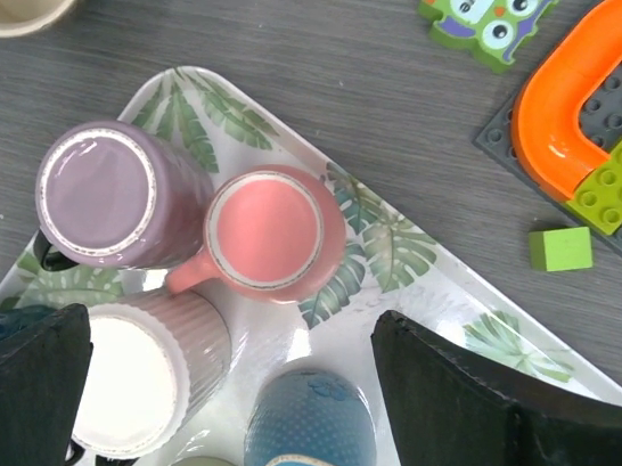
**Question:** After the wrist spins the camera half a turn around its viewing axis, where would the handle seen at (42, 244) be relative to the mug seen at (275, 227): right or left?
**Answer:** right

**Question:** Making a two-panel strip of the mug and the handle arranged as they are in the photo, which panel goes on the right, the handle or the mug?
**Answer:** the mug

